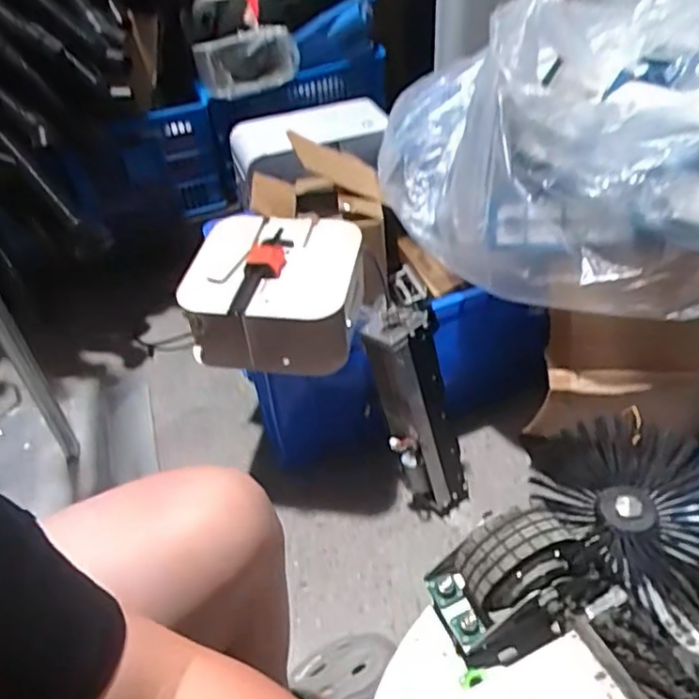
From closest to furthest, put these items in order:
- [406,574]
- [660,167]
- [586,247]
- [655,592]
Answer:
[655,592]
[660,167]
[586,247]
[406,574]

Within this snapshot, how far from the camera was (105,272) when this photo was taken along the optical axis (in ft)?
4.423

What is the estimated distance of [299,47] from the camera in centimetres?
148.5

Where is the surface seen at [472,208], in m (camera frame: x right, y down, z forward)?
(0.199, -0.229, 1.034)

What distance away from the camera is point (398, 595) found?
995 mm

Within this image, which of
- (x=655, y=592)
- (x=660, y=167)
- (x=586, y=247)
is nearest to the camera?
(x=655, y=592)

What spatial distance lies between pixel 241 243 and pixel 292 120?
1.667ft

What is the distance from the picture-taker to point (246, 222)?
3.352 ft

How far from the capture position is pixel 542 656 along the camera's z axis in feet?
1.966

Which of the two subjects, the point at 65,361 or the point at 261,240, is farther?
the point at 65,361

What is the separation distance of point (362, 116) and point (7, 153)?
0.673 metres

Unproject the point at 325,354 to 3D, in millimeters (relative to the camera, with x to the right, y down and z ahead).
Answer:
(-34, 7, 910)

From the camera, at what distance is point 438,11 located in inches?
68.85

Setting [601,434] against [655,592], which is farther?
[601,434]

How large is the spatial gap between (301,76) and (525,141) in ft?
2.551

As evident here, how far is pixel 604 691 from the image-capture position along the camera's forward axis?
0.573 m

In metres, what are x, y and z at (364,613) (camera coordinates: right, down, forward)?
(0.022, 0.398, 0.962)

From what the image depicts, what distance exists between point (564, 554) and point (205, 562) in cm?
38.5

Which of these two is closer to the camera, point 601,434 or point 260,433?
point 601,434

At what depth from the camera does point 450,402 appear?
1.200 m

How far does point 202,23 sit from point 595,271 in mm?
1053

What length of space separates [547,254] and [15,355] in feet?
2.922

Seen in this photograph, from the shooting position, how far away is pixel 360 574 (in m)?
1.019
